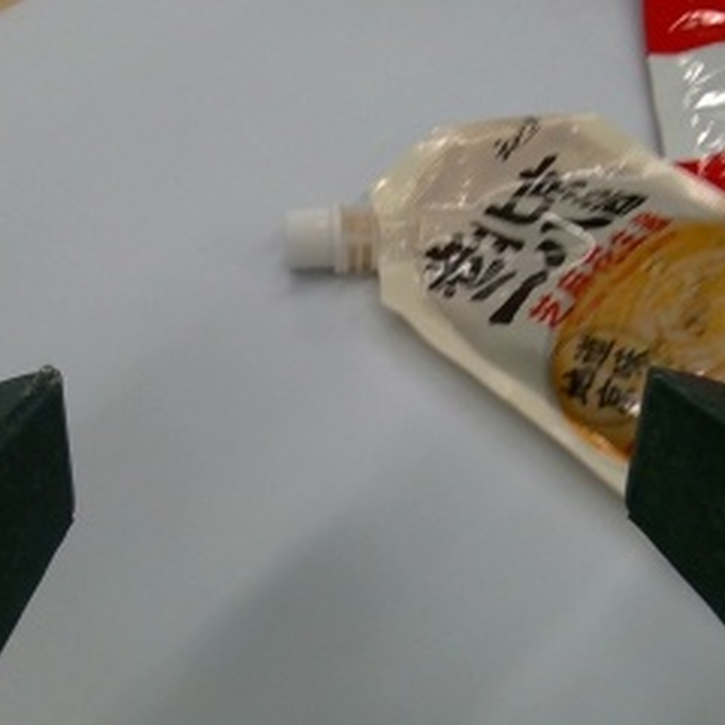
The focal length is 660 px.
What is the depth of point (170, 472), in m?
0.17
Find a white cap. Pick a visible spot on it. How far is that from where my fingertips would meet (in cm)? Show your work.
Where the fingertips would meet: at (334, 406), depth: about 11.4 cm
White cap: at (333, 234), depth: about 18.9 cm
Ahead = object depth - fingertip depth = 18.9 - 11.4 = 7.5 cm
Right of the fingertips: about 0.6 cm
Down from the fingertips: about -4.5 cm
Straight-line distance = sqrt(ahead^2 + right^2 + down^2) = sqrt(7.5^2 + 0.6^2 + (-4.5)^2) = 8.8 cm
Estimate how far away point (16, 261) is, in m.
0.22
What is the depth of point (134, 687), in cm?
14.0
